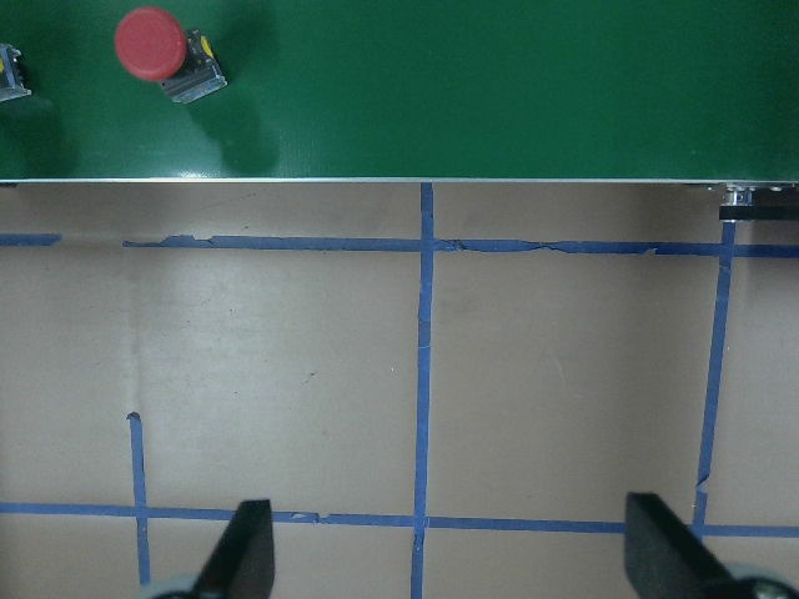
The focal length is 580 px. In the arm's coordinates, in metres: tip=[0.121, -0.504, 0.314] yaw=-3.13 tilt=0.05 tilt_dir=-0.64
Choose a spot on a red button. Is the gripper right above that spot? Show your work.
Red button: pixel (152, 44)
Going straight down, the gripper lands at: (432, 337)
Gap right in the picture ≈ -0.156 m
Gap up in the picture ≈ 0.192 m
Picture right, in the arm's axes = (cos(yaw), sin(yaw)) = (cos(-3.13), sin(-3.13)) = (-1.000, -0.012)
Picture up, in the arm's axes = (-sin(yaw), cos(yaw)) = (0.012, -1.000)
Move = gap right × picture right + gap up × picture up = -0.156 × (-1.000, -0.012) + 0.192 × (0.012, -1.000) = (0.158, -0.190) m
Target = tip + move = (0.121, -0.504) + (0.158, -0.190) = (0.279, -0.694) m
Length of the move = √(0.158² + (-0.190)²) = 0.247 m
Lined up (within 0.02 m)? 0.247 ≥ 0.02, so no
